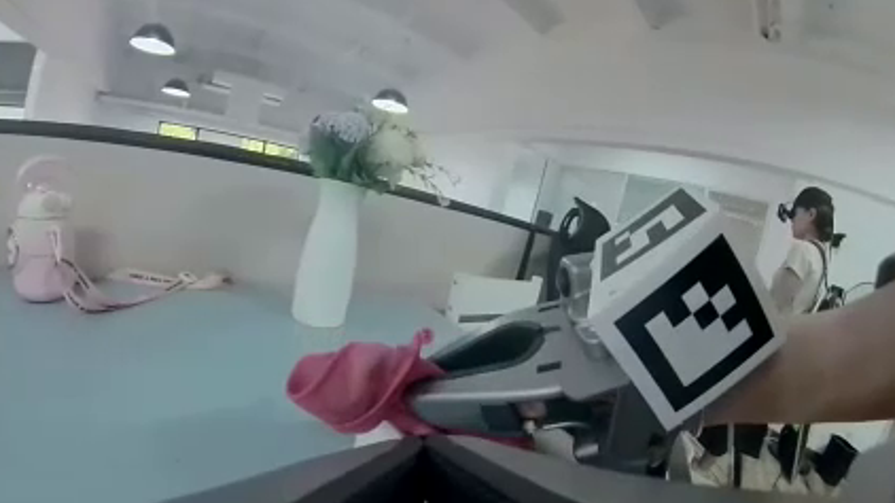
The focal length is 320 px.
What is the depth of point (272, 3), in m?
3.01
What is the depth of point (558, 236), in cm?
102.2
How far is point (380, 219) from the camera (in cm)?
74.3
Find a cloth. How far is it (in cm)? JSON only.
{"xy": [357, 385], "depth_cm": 16.7}
